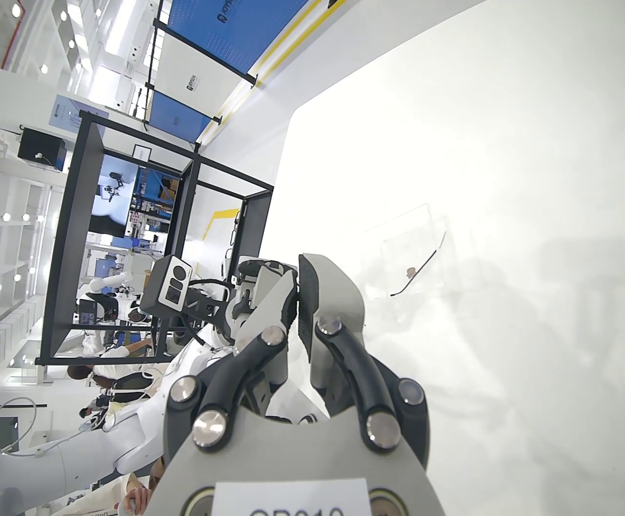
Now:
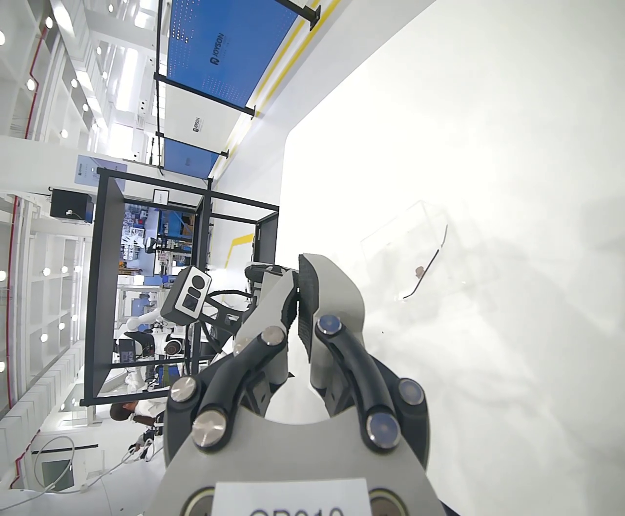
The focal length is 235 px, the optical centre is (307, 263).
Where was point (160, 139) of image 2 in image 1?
[149, 91]
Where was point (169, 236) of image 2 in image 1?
[146, 198]
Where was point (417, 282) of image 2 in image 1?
[407, 281]
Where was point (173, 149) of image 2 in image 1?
[162, 105]
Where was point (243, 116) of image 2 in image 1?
[243, 83]
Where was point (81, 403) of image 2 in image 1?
[36, 362]
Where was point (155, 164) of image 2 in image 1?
[139, 117]
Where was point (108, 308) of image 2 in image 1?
[74, 266]
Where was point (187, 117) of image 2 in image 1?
[182, 72]
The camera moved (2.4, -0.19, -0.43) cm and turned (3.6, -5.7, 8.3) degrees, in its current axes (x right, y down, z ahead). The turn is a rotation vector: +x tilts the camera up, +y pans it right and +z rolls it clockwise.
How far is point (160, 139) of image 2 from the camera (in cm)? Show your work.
In image 1: (149, 91)
Lens distortion: too large to triangulate
Estimated depth ≈ 404.0 cm
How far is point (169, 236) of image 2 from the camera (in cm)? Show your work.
In image 1: (146, 198)
Lens distortion: small
Without the rotation = (146, 198) rotated by (-3.6, 5.7, -8.3) degrees = (174, 237)
Shift in x = 174 - 169 = 5 px, too small to triangulate
Estimated depth ≈ 427.5 cm
